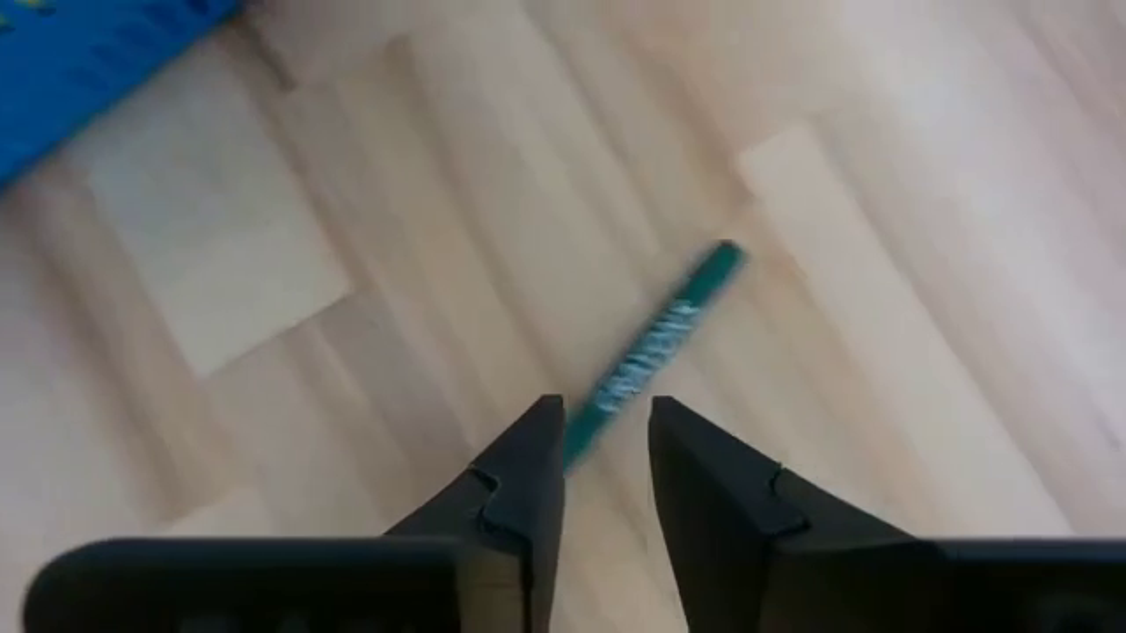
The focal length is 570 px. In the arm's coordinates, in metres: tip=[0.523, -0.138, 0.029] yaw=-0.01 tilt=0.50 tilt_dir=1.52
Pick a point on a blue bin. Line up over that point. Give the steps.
Blue bin: at (83, 46)
Where the gripper would land: (601, 413)
Gap right in the image ≈ -0.101 m
Gap up in the image ≈ 0.070 m
Image right, in the arm's axes = (cos(yaw), sin(yaw)) = (cos(-0.01), sin(-0.01)) = (1.000, -0.010)
Image up, in the arm's axes = (-sin(yaw), cos(yaw)) = (0.010, 1.000)
Move = gap right * image right + gap up * image up = -0.101 * (1.000, -0.010) + 0.070 * (0.010, 1.000) = (-0.100, 0.071) m
Goal = tip + move = (0.523, -0.138) + (-0.100, 0.071) = (0.423, -0.067) m
Length of the move = sqrt((-0.100)^2 + 0.071^2) = 0.123 m
Lined up before moving (within 0.02 m)? 0.123 >= 0.02, so no
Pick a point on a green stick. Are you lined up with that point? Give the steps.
Green stick: at (655, 345)
Where the gripper would land: (601, 413)
Gap right in the image ≈ 0.013 m
Gap up in the image ≈ 0.016 m
Image right, in the arm's axes = (cos(yaw), sin(yaw)) = (cos(-0.01), sin(-0.01)) = (1.000, -0.010)
Image up, in the arm's axes = (-sin(yaw), cos(yaw)) = (0.010, 1.000)
Move = gap right * image right + gap up * image up = 0.013 * (1.000, -0.010) + 0.016 * (0.010, 1.000) = (0.013, 0.016) m
Goal = tip + move = (0.523, -0.138) + (0.013, 0.016) = (0.536, -0.122) m
Length of the move = sqrt(0.013^2 + 0.016^2) = 0.021 m
Lined up (within 0.02 m)? 0.021 >= 0.02, so no
